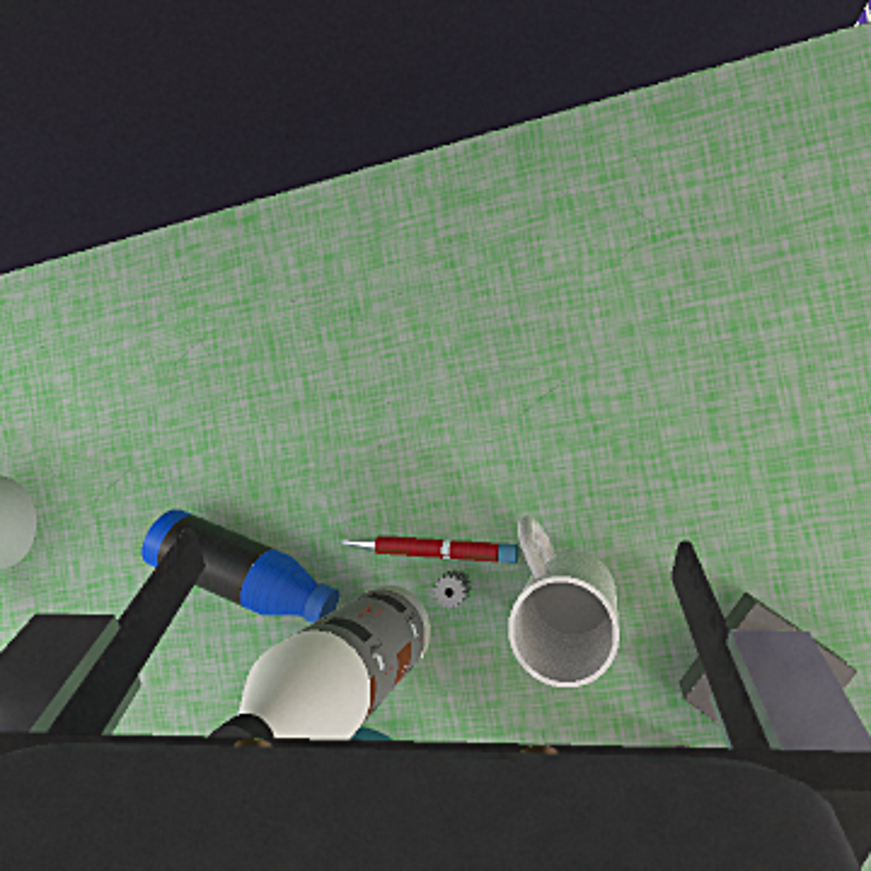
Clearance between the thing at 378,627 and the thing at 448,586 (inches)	0.7 in
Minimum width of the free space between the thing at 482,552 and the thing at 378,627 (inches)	1.0 in
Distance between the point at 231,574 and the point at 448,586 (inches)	6.5 in
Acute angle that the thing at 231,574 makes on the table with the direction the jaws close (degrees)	18 degrees
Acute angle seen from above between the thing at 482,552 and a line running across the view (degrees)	2 degrees
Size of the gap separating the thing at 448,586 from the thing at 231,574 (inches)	3.0 in
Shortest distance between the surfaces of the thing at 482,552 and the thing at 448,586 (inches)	0.4 in
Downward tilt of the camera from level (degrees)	74 degrees
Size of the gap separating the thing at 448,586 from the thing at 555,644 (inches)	1.7 in
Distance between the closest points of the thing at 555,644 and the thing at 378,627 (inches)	3.2 in
